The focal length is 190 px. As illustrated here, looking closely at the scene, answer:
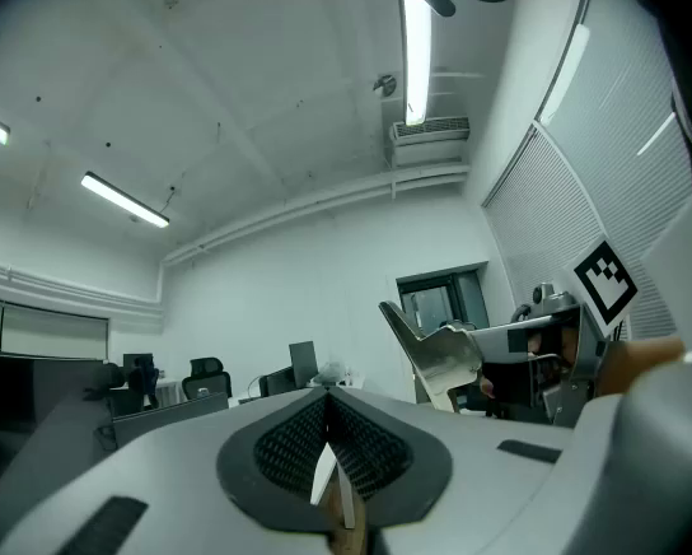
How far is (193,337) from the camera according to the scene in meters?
2.418

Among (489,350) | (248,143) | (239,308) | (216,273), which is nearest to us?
(489,350)

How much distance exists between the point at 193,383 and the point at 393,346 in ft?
6.583

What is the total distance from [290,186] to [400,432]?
309.3 centimetres

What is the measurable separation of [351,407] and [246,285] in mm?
2831

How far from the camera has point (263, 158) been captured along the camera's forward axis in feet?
6.756

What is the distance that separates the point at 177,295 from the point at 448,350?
403.2cm

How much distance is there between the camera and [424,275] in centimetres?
230.4

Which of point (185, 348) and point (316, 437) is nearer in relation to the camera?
point (316, 437)

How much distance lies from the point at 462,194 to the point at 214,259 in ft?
12.723

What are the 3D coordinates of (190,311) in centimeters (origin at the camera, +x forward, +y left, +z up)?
(256.4, 258.9, -53.0)

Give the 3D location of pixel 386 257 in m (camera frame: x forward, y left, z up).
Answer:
(2.338, -0.490, 0.243)

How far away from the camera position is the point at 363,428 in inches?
2.68

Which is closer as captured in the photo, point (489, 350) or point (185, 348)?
point (489, 350)

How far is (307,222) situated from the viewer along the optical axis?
104.67 inches

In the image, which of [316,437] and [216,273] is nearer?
[316,437]

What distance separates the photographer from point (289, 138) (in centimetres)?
198.5

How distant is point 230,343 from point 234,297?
2.194 feet

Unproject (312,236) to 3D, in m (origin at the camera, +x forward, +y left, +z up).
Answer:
(2.578, 0.455, 0.572)

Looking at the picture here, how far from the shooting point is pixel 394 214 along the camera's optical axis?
2479mm

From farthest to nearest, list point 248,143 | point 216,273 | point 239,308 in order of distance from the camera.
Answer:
point 216,273 > point 239,308 > point 248,143

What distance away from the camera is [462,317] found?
7.136ft

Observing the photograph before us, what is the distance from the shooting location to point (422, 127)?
5.793 feet
